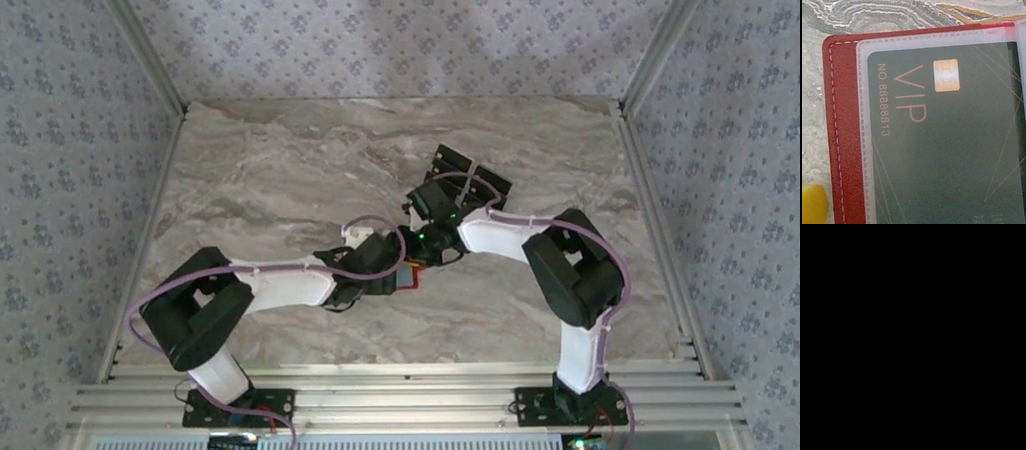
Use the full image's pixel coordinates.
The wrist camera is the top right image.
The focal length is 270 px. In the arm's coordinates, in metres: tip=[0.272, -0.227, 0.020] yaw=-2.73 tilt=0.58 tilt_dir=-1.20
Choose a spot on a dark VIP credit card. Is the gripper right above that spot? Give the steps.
Dark VIP credit card: pixel (951, 168)
Going straight down, the gripper lands at: (958, 199)
Gap right in the image ≈ -0.002 m
Gap up in the image ≈ 0.011 m
Image right, in the arm's axes = (cos(yaw), sin(yaw)) = (cos(-2.73), sin(-2.73)) = (-0.916, -0.400)
Image up, in the arm's axes = (-sin(yaw), cos(yaw)) = (0.400, -0.916)
Move = gap right * image right + gap up * image up = -0.002 * (-0.916, -0.400) + 0.011 * (0.400, -0.916) = (0.006, -0.009) m
Goal = tip + move = (0.272, -0.227) + (0.006, -0.009) = (0.278, -0.236) m
Length of the move = sqrt(0.006^2 + (-0.009)^2) = 0.011 m
Lined up (within 0.02 m)? 0.011 < 0.02, so yes
